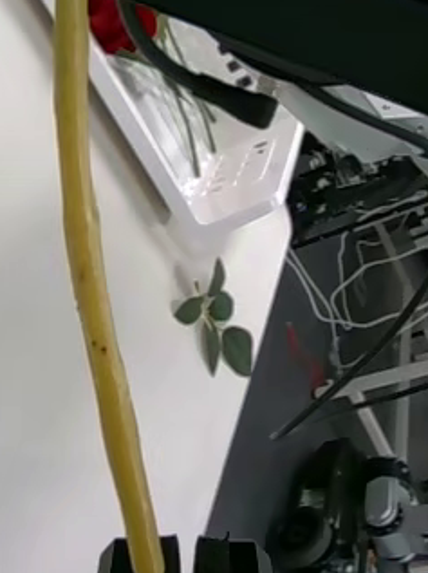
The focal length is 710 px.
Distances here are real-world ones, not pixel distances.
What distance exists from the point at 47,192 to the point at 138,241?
0.127m

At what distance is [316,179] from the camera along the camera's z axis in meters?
1.213

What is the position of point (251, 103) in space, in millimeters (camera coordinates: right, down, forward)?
(13, -62, 237)

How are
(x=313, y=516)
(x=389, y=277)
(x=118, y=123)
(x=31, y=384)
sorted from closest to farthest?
1. (x=31, y=384)
2. (x=118, y=123)
3. (x=313, y=516)
4. (x=389, y=277)

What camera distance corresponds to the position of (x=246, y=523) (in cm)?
225.6

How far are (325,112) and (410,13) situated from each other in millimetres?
187

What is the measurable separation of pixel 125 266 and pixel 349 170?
0.644 metres

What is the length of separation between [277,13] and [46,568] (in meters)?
0.424

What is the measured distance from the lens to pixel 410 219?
4.698 metres

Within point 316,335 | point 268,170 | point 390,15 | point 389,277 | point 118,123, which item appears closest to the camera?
point 390,15

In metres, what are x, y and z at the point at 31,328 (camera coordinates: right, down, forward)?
(-0.133, 0.029, 0.519)

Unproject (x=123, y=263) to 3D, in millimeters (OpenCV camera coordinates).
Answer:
(-83, -23, 650)

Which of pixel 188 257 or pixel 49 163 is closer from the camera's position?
pixel 49 163

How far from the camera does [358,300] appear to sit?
145.72 inches

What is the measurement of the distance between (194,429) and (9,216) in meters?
0.272

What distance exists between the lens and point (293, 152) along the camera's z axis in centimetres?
82.0

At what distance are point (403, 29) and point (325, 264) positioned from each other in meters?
3.456

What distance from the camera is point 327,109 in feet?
1.010

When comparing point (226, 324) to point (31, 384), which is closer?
point (31, 384)

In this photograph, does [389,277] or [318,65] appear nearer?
[318,65]

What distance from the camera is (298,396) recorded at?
286.4 centimetres

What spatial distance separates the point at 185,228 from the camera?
0.776 metres

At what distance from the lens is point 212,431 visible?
0.703 m
